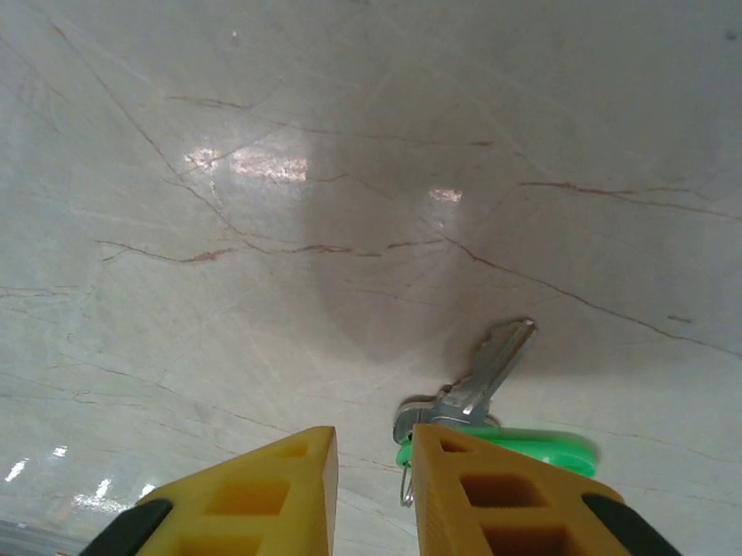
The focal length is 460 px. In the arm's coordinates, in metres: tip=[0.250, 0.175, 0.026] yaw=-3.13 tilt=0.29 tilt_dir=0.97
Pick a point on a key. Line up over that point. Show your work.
Key: pixel (493, 365)
Where the gripper would land: (384, 384)
Error right in the image ≈ 0.022 m
Error up in the image ≈ 0.013 m
Image right, in the arm's axes = (cos(yaw), sin(yaw)) = (cos(-3.13), sin(-3.13)) = (-1.000, -0.012)
Image up, in the arm's axes = (-sin(yaw), cos(yaw)) = (0.012, -1.000)
Move = error right × image right + error up × image up = 0.022 × (-1.000, -0.012) + 0.013 × (0.012, -1.000) = (-0.022, -0.013) m
Target = tip + move = (0.250, 0.175) + (-0.022, -0.013) = (0.228, 0.162) m
Length of the move = √((-0.022)² + (-0.013)²) = 0.026 m
Lined up to begin with (within 0.02 m)? 0.026 ≥ 0.02, so no
